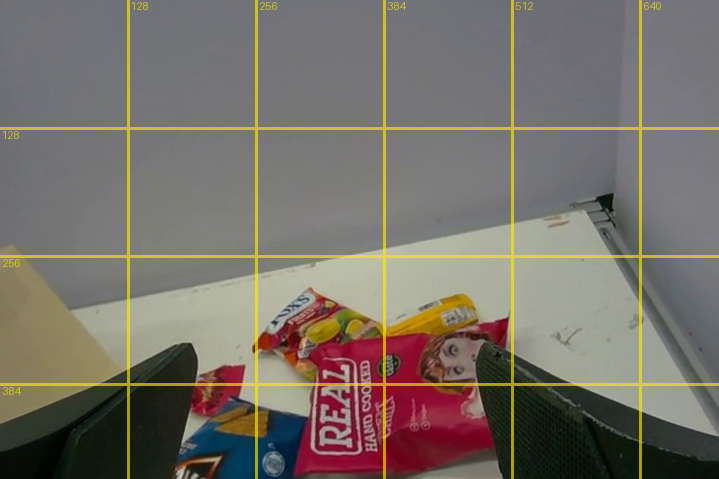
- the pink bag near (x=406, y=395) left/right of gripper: Right
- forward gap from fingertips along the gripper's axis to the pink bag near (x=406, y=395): 15.0 cm
